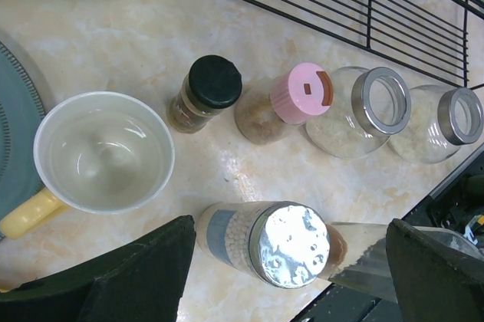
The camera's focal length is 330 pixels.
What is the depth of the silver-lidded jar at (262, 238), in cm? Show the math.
True span ≈ 5.2 cm
Endpoints: (262, 202), (262, 280)
Span in pixels = 280 - 202 = 78 px
Distance = focal length × true span / span in pixels = 330 × 5.2 / 78 = 22.0 cm
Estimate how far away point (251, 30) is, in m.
0.380
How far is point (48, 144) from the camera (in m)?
0.204
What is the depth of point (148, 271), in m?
0.103
